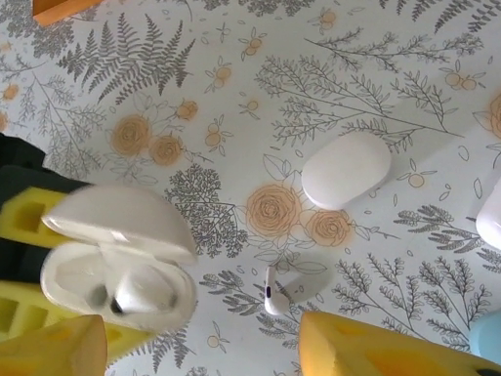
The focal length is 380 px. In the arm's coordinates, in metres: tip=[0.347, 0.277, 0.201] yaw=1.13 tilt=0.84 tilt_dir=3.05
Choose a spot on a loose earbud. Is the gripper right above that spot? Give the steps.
Loose earbud: at (275, 295)
Spot straight below the gripper: (297, 322)
Error right in the image ≈ -0.012 m
Error up in the image ≈ 0.018 m
Image right, in the arm's axes = (cos(yaw), sin(yaw)) = (cos(1.13), sin(1.13)) = (0.427, 0.904)
Image up, in the arm's axes = (-sin(yaw), cos(yaw)) = (-0.904, 0.427)
Move = error right × image right + error up × image up = -0.012 × (0.427, 0.904) + 0.018 × (-0.904, 0.427) = (-0.021, -0.003) m
New position = tip + move = (0.347, 0.277) + (-0.021, -0.003) = (0.326, 0.274) m
Distance to move = √((-0.021)² + (-0.003)²) = 0.021 m
Lined up (within 0.02 m)? 0.021 ≥ 0.02, so no
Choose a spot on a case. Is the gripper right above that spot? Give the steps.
Case: at (122, 236)
Spot straight below the gripper: (297, 322)
Error right in the image ≈ -0.023 m
Error up in the image ≈ 0.026 m
Image right, in the arm's axes = (cos(yaw), sin(yaw)) = (cos(1.13), sin(1.13)) = (0.427, 0.904)
Image up, in the arm's axes = (-sin(yaw), cos(yaw)) = (-0.904, 0.427)
Move = error right × image right + error up × image up = -0.023 × (0.427, 0.904) + 0.026 × (-0.904, 0.427) = (-0.033, -0.010) m
New position = tip + move = (0.347, 0.277) + (-0.033, -0.010) = (0.314, 0.267) m
Distance to move = √((-0.033)² + (-0.010)²) = 0.034 m
Lined up (within 0.02 m)? 0.034 ≥ 0.02, so no
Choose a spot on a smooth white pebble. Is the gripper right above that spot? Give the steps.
Smooth white pebble: at (347, 169)
Spot straight below the gripper: (297, 322)
Error right in the image ≈ 0.043 m
Error up in the image ≈ 0.093 m
Image right, in the arm's axes = (cos(yaw), sin(yaw)) = (cos(1.13), sin(1.13)) = (0.427, 0.904)
Image up, in the arm's axes = (-sin(yaw), cos(yaw)) = (-0.904, 0.427)
Move = error right × image right + error up × image up = 0.043 × (0.427, 0.904) + 0.093 × (-0.904, 0.427) = (-0.066, 0.079) m
New position = tip + move = (0.347, 0.277) + (-0.066, 0.079) = (0.281, 0.356) m
Distance to move = √((-0.066)² + 0.079²) = 0.103 m
Lined up (within 0.02 m)? 0.103 ≥ 0.02, so no
